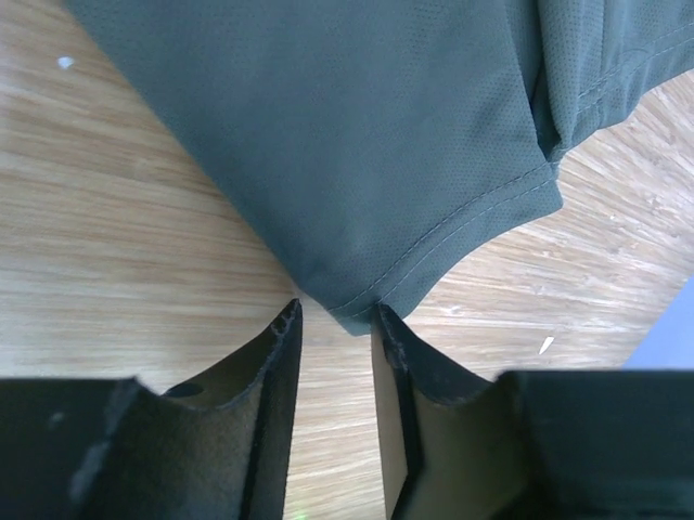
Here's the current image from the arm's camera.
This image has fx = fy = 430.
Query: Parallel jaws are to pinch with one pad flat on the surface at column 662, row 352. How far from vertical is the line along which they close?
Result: around 50°
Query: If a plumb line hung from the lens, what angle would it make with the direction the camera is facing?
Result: around 43°
